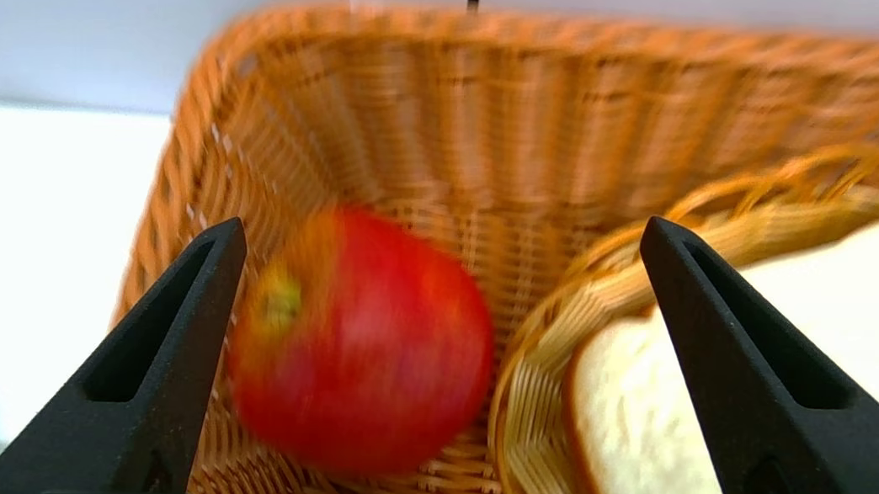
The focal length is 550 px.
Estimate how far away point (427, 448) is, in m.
0.153
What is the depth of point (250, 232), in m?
0.192
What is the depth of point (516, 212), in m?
0.240
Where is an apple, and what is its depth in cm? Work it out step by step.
Position in the image: (360, 343)
Edge pixels: (299, 463), (427, 241)
Apparent span = √((427 - 299)² + (463 - 241)²) = 256 px
Actual span ≈ 7.1 cm
Distance = focal length · actual span / apparent span = 550 · 7.1 / 256 = 15.3 cm
